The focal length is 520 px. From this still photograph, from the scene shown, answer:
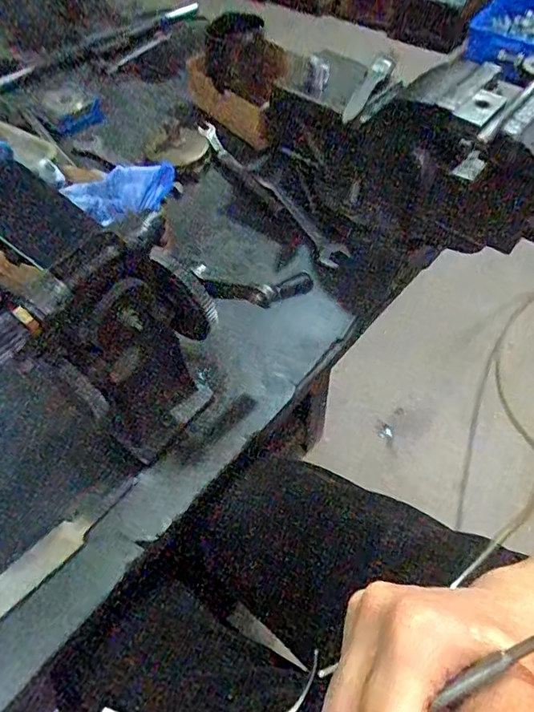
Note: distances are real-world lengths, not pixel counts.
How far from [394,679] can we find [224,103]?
65.3 centimetres

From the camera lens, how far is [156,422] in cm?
43.1

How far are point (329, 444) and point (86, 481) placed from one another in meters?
0.728

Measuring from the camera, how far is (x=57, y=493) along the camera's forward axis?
0.406 metres

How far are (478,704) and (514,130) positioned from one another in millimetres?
419

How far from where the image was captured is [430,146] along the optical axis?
0.478 meters

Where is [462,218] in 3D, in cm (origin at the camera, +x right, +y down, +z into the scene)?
(20.1, -14.1, 53.9)

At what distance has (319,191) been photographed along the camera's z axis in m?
0.587

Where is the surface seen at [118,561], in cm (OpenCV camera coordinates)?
(-10.6, 14.7, 37.4)

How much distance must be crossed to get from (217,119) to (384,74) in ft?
0.813

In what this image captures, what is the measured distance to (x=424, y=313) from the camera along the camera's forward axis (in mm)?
1180

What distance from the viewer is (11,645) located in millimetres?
346

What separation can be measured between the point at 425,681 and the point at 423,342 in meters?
1.083

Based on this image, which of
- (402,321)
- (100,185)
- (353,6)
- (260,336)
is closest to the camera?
(260,336)

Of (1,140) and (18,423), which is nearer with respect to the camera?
(18,423)

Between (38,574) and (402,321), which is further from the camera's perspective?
(402,321)

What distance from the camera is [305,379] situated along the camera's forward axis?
18.65 inches

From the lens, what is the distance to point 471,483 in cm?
106.9

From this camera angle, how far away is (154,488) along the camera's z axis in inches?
15.95

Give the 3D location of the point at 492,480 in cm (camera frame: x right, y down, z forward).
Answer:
(45.7, 25.2, 106.2)

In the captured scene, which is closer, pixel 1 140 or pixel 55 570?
pixel 55 570

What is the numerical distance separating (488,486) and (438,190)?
74.4 cm

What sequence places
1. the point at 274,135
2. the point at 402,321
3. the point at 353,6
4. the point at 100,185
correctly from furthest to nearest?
1. the point at 402,321
2. the point at 353,6
3. the point at 274,135
4. the point at 100,185
